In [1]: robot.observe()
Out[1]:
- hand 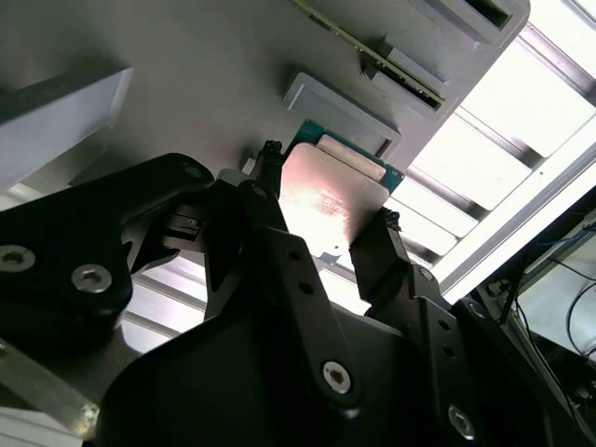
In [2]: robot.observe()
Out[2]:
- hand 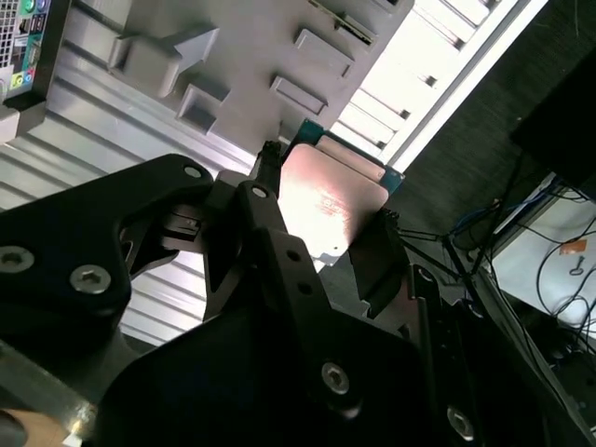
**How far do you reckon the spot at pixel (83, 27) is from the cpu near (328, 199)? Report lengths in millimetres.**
345 mm

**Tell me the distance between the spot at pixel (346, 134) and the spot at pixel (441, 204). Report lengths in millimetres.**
1133 mm

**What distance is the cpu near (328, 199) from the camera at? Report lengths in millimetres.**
143 mm

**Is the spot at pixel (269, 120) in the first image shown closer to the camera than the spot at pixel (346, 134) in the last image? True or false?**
True

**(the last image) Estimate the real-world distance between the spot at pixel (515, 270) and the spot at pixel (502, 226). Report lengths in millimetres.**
328 mm

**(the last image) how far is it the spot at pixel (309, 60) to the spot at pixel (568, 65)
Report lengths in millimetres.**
1181 mm

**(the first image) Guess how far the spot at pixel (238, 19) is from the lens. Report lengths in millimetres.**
160 mm

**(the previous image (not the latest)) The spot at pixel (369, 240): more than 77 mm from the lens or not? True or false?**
True

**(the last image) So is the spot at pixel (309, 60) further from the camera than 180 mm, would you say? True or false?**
True

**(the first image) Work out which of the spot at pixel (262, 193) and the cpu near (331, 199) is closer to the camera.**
The spot at pixel (262, 193)

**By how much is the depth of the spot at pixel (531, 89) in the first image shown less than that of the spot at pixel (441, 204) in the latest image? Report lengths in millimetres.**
1236 mm

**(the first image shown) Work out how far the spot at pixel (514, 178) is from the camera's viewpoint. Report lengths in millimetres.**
205 mm

